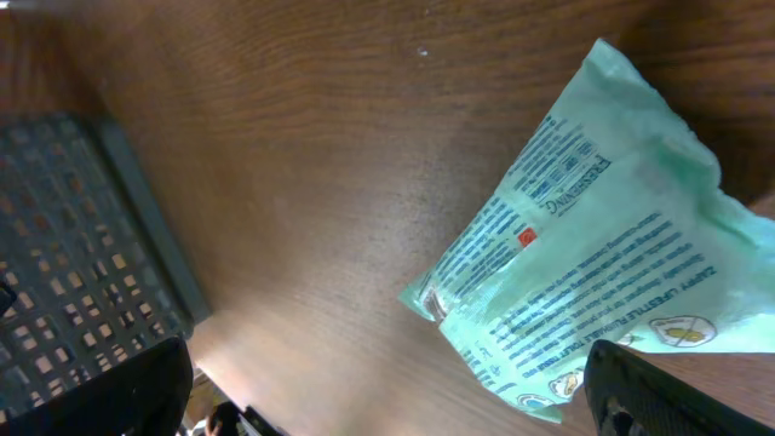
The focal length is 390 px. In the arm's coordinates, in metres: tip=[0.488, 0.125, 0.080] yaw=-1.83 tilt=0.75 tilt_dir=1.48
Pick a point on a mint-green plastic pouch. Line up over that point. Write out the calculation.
Mint-green plastic pouch: at (609, 250)
Where the gripper would land: (484, 270)
Error right in the picture ≈ 0.030 m
Error up in the picture ≈ 0.022 m
Picture right, in the arm's axes = (cos(yaw), sin(yaw)) = (cos(-1.83), sin(-1.83)) = (-0.256, -0.967)
Picture up, in the arm's axes = (-sin(yaw), cos(yaw)) = (0.967, -0.256)
Move = error right × picture right + error up × picture up = 0.030 × (-0.256, -0.967) + 0.022 × (0.967, -0.256) = (0.014, -0.035) m
Target = tip + move = (0.488, 0.125) + (0.014, -0.035) = (0.502, 0.090) m
Length of the move = √(0.014² + (-0.035)²) = 0.038 m
Lined up already (within 0.02 m)? 0.038 ≥ 0.02, so no
